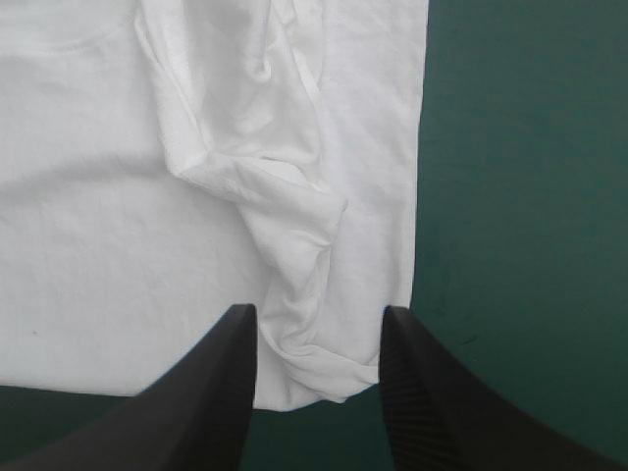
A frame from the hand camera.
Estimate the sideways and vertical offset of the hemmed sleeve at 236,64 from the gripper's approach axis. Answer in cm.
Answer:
3.8 cm left, 5.7 cm up
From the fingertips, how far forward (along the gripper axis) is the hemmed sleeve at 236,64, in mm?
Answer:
approx. 141 mm
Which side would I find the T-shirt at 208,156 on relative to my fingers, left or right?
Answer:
left
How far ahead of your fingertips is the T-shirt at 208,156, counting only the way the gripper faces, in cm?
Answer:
approx. 13.8 cm
